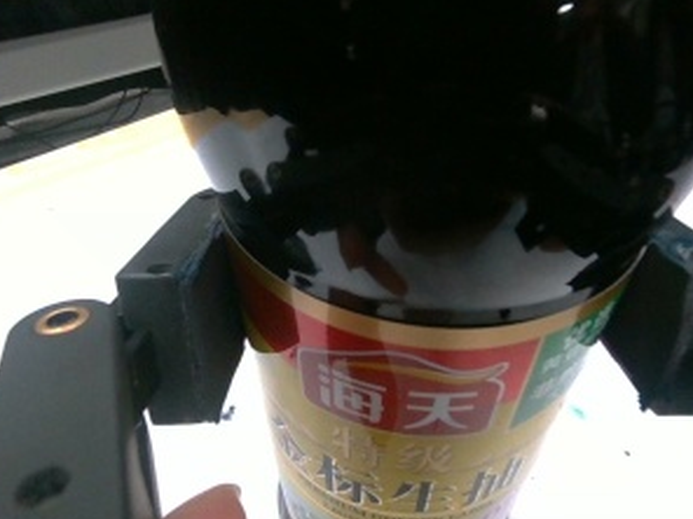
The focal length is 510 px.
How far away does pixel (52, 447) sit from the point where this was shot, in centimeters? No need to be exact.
approx. 6 centimeters
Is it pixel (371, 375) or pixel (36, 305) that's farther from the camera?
pixel (36, 305)
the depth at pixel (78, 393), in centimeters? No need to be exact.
approx. 6 centimeters
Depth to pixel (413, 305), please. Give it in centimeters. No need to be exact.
approx. 7 centimeters
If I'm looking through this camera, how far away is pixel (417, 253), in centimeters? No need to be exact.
approx. 6 centimeters
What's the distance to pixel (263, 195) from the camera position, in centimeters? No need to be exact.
approx. 6 centimeters
